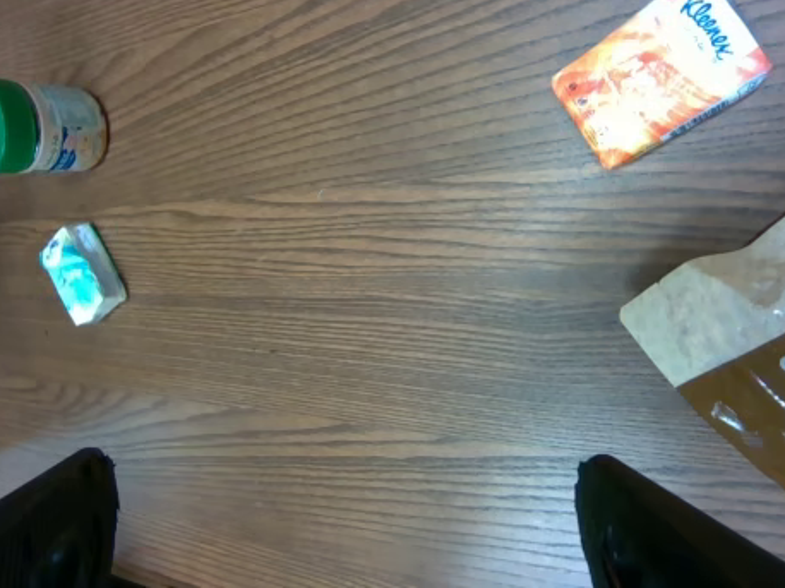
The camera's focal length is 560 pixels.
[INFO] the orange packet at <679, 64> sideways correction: Right by 14 centimetres
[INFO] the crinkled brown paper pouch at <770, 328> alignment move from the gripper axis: Right by 17 centimetres, down by 4 centimetres
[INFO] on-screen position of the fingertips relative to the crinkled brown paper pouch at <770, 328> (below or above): Below
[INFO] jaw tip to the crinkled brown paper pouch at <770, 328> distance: 21 centimetres
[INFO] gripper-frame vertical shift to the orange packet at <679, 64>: Up by 6 centimetres
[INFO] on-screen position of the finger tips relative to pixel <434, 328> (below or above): Below
